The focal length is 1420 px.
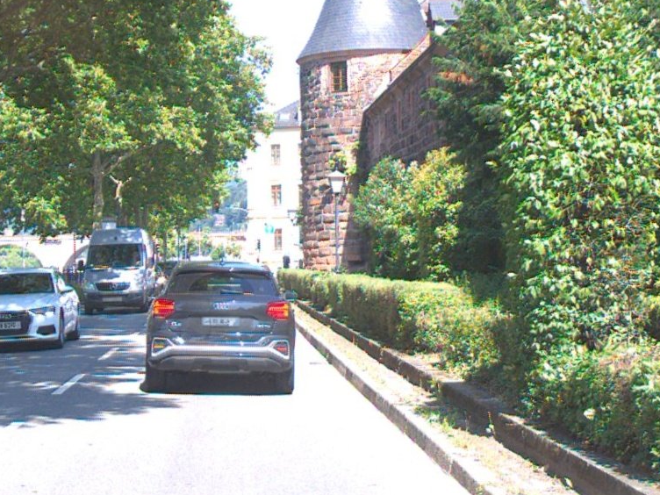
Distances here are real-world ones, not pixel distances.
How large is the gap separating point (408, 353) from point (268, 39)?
61084 mm

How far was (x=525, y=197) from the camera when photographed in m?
10.7

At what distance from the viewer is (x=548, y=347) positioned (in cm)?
1070

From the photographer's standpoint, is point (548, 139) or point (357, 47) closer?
point (548, 139)

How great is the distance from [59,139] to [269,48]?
1387 cm

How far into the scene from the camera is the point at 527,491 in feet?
28.3

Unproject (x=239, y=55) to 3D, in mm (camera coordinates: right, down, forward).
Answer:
(-4876, -9800, 75914)

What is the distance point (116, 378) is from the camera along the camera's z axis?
18390mm

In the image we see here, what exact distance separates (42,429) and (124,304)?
30.8 m

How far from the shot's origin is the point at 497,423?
11339mm

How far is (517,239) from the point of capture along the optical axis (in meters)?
11.0

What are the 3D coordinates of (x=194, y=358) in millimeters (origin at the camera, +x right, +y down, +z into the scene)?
(-1522, 1184, 15866)

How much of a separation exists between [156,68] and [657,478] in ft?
146

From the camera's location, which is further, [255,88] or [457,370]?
[255,88]

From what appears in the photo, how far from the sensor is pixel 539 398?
10.8m

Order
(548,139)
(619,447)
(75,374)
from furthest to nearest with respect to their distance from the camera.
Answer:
1. (75,374)
2. (548,139)
3. (619,447)

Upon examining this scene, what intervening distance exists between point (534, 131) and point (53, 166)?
65.3 metres

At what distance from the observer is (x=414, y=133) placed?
58609 mm

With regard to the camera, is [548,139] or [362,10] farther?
[362,10]

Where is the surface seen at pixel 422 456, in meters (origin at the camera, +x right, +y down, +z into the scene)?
(0.72, 1.56, 11.10)

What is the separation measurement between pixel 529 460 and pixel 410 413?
127 inches

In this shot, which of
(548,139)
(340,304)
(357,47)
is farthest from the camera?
(357,47)

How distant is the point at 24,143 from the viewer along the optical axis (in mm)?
73968
